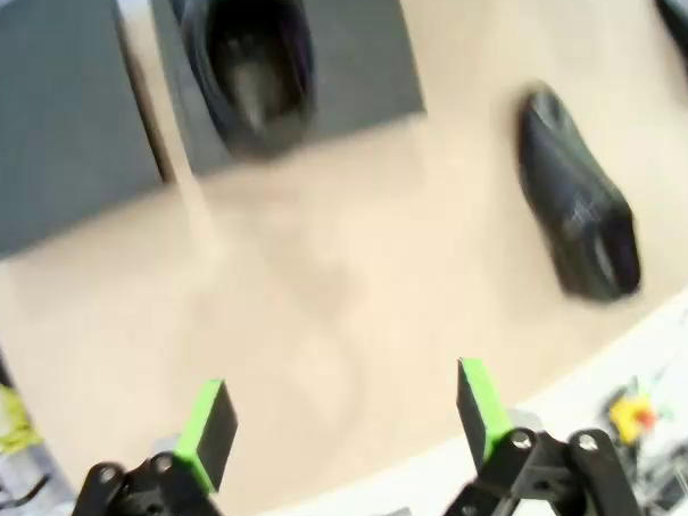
depth to the surface at 118,384 (cm) ... 36.8
the surface at 639,103 depth from viewpoint (cm) ... 47.0
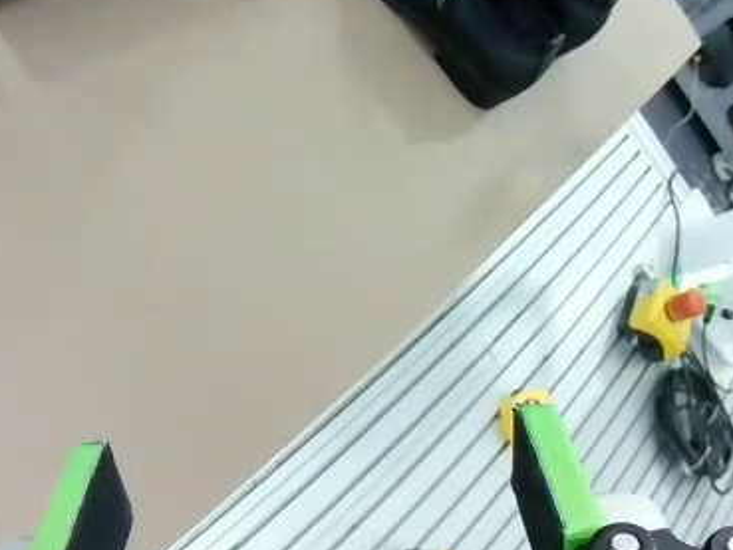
depth to the surface at 179,280 (cm) ... 46.5
the surface at 708,515 depth from viewpoint (cm) ... 89.9
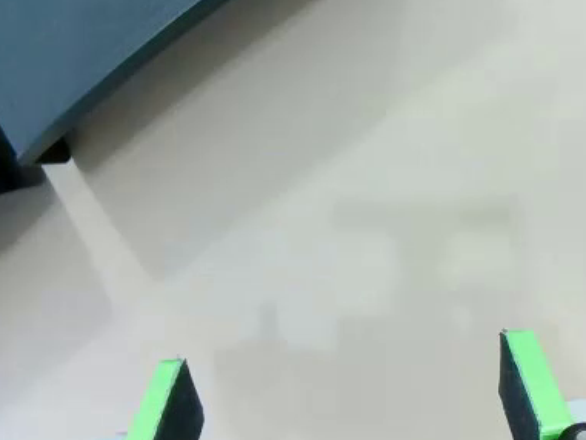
depth to the surface at 77,176 (cm) ... 28.2
the surface at 386,262 depth from viewpoint (cm) ... 24.2
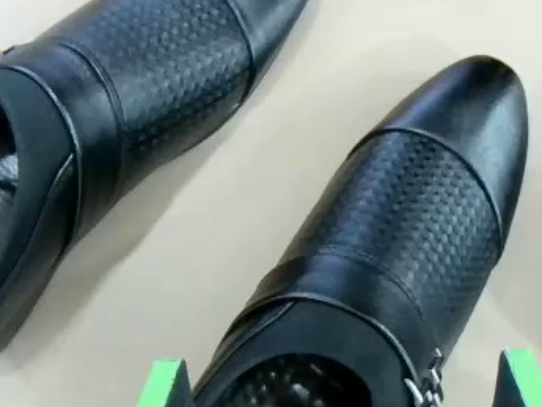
depth to the surface at 358,101 (cm) ... 27.7
the surface at 459,30 depth from viewpoint (cm) ... 28.5
